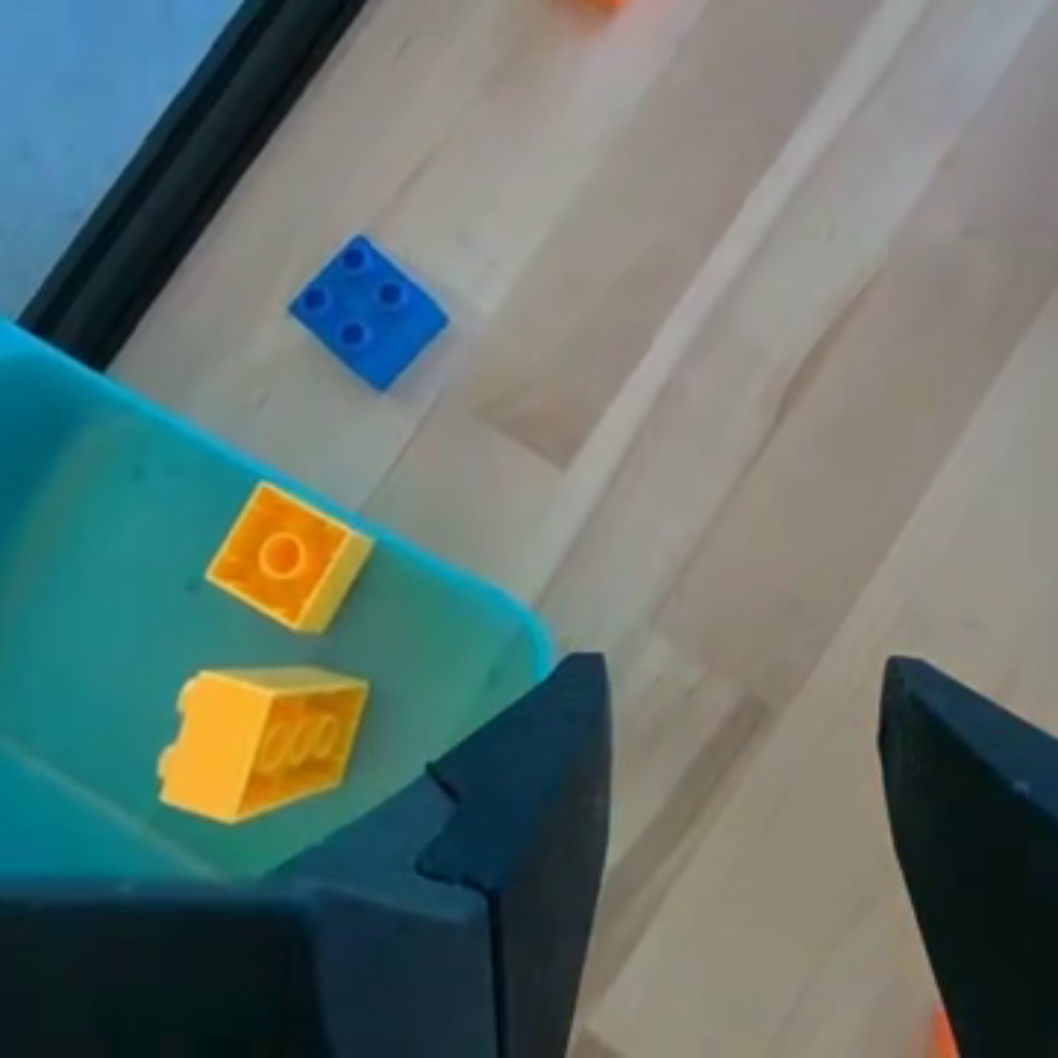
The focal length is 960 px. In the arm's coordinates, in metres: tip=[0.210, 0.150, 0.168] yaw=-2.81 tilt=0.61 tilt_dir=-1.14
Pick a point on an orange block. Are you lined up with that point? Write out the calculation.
Orange block: pixel (289, 559)
Where the gripper would land if it went straight down: (738, 754)
Error right in the image ≈ -0.129 m
Error up in the image ≈ 0.055 m
Image right, in the arm's axes = (cos(yaw), sin(yaw)) = (cos(-2.81), sin(-2.81)) = (-0.946, -0.326)
Image up, in the arm's axes = (-sin(yaw), cos(yaw)) = (0.326, -0.946)
Move = error right × image right + error up × image up = -0.129 × (-0.946, -0.326) + 0.055 × (0.326, -0.946) = (0.140, -0.010) m
Goal = tip + move = (0.210, 0.150) + (0.140, -0.010) = (0.350, 0.140) m
Distance to move = √(0.140² + (-0.010)²) = 0.140 m
Lined up (within 0.02 m)? 0.140 ≥ 0.02, so no
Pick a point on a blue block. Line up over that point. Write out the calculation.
Blue block: pixel (368, 310)
Where the gripper would land if it went straight down: (738, 754)
Error right in the image ≈ -0.107 m
Error up in the image ≈ 0.128 m
Image right, in the arm's axes = (cos(yaw), sin(yaw)) = (cos(-2.81), sin(-2.81)) = (-0.946, -0.326)
Image up, in the arm's axes = (-sin(yaw), cos(yaw)) = (0.326, -0.946)
Move = error right × image right + error up × image up = -0.107 × (-0.946, -0.326) + 0.128 × (0.326, -0.946) = (0.143, -0.086) m
Goal = tip + move = (0.210, 0.150) + (0.143, -0.086) = (0.353, 0.064) m
Distance to move = √(0.143² + (-0.086)²) = 0.167 m
Already lined up (within 0.02 m)? 0.167 ≥ 0.02, so no
